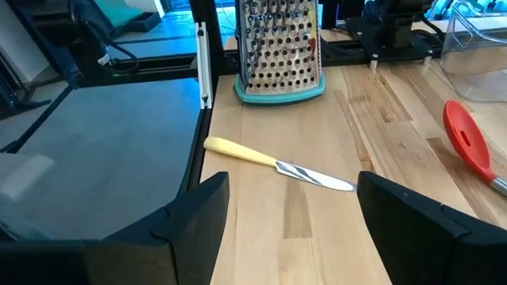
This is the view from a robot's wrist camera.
**Question:** Please estimate the fingertips' distance from the yellow-handled knife at pixel (x=276, y=165). Use meters.
**Answer:** 0.250 meters

